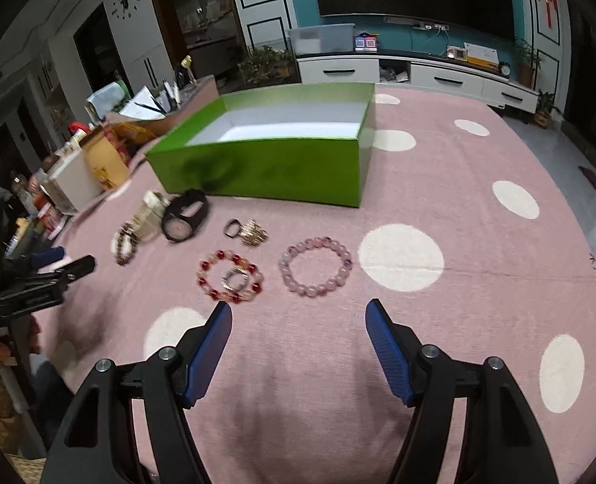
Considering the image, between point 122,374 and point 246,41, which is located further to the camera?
point 246,41

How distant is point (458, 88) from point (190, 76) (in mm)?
1826

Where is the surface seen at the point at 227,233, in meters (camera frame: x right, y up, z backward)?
(-0.072, 0.009, -0.240)

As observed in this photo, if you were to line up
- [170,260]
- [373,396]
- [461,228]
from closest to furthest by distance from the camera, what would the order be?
[373,396], [461,228], [170,260]

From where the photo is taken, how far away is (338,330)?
0.519ft

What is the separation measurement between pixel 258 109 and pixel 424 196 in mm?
317

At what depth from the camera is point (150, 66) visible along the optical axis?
1.829m

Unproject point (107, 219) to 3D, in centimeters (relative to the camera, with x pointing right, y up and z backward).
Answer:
(-32.7, 3.8, -32.1)

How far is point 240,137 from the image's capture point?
0.391 m

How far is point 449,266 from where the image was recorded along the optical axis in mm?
170

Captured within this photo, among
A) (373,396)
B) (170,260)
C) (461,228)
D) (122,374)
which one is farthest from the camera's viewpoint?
(170,260)

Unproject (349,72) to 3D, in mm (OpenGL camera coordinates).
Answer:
(374, 1243, -1436)

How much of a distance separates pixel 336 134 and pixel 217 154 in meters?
0.190

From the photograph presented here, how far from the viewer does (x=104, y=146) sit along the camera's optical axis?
34.0 centimetres

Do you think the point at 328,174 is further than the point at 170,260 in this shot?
No

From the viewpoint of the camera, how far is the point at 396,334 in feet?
0.278

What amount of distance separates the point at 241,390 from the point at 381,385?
0.301 ft

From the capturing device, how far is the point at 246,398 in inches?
5.34

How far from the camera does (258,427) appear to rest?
121 mm

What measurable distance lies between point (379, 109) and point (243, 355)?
44.5 cm

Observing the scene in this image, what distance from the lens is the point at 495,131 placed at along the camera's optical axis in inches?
11.95

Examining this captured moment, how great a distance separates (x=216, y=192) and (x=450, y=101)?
0.520m

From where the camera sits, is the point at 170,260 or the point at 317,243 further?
the point at 170,260
